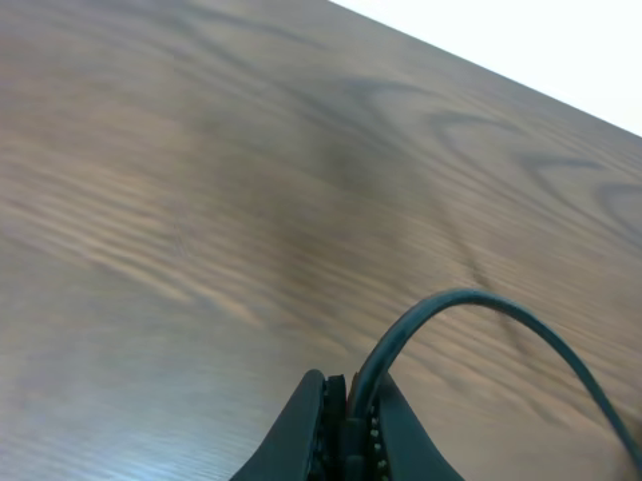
**Question:** what is distance of the surface at (538, 401) to the camera
**Answer:** approximately 37.0 cm

**Question:** Estimate how far from the lens the surface at (51, 372) is.
**Answer:** approximately 31.6 cm

**Question:** How far is the surface at (381, 126) from me, looking through this camera?
**Answer:** approximately 42.9 cm

**Question:** Under 20 cm from the camera, the surface at (70, 43)? True or false?
**Answer:** false

